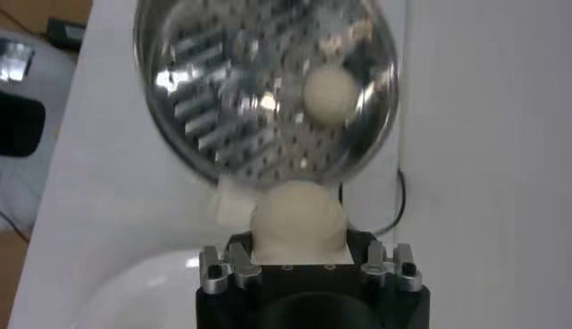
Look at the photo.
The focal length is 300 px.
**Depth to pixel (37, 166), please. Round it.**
~33 inches

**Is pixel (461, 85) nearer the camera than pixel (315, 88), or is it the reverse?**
pixel (315, 88)

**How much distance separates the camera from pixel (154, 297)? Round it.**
~17 inches

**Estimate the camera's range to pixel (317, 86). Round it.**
~15 inches

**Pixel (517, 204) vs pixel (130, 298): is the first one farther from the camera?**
yep

